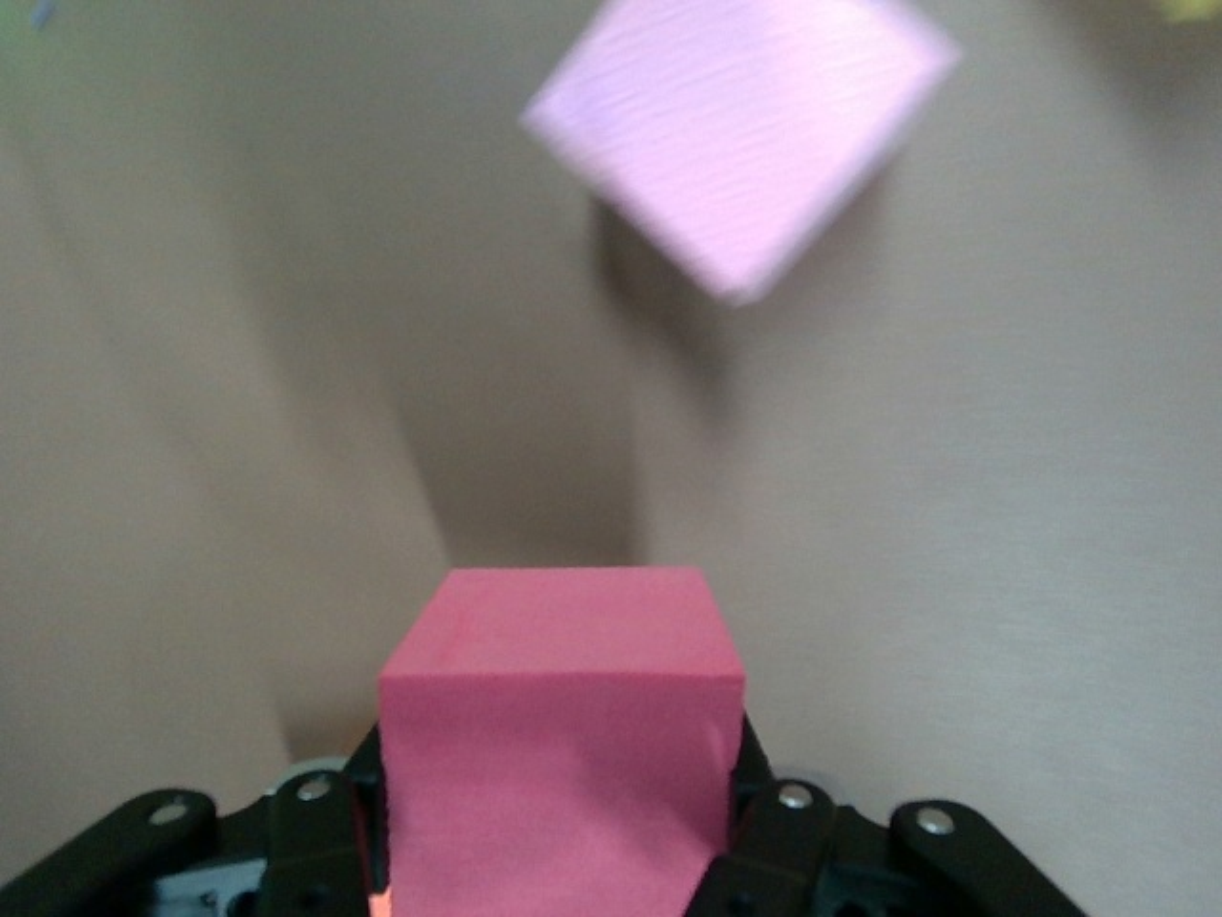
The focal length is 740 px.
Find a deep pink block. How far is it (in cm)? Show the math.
Position in the image: (562, 705)
Edge pixels: (382, 742), (737, 742)
Size in pixels = 737 − 382 = 355 px
Physical size ≈ 5.7 cm
Depth = focal length × physical size / size in pixels = 740 × 5.7 / 355 = 11.9 cm
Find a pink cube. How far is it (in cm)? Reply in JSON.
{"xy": [728, 123], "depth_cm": 14.8}
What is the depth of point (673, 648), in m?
0.127
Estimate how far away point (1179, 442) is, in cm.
19.6
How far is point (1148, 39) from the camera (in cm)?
18.2
